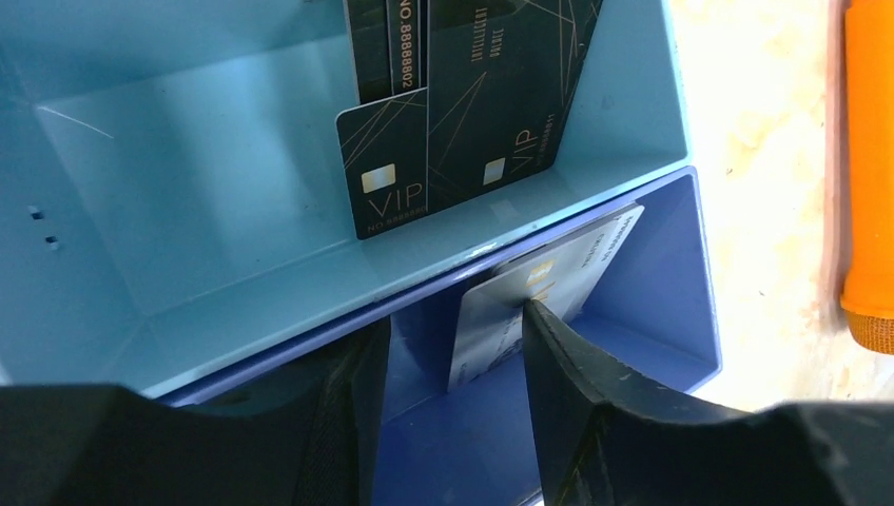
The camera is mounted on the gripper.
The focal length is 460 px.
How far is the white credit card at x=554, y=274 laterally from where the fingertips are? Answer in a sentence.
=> The side offset from the fingertips to the white credit card at x=554, y=274 works out to 3 centimeters to the right.
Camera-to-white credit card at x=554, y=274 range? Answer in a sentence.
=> Measured from the camera, the white credit card at x=554, y=274 is 14 centimeters away.
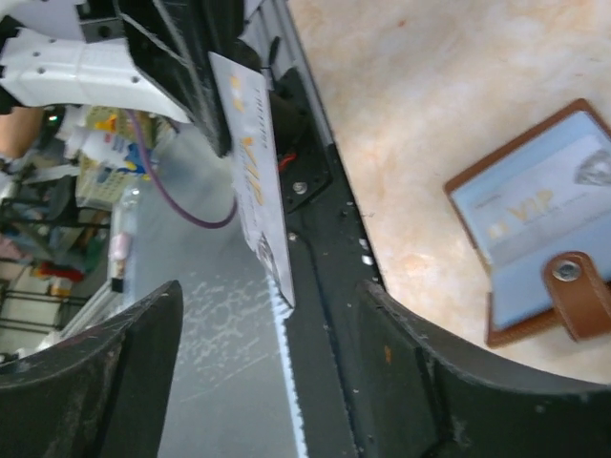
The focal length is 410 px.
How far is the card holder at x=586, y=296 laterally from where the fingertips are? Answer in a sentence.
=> The side offset from the fingertips to the card holder at x=586, y=296 works out to 14 centimeters to the right.
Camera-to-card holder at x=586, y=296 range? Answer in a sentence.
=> Measured from the camera, the card holder at x=586, y=296 is 18 centimeters away.
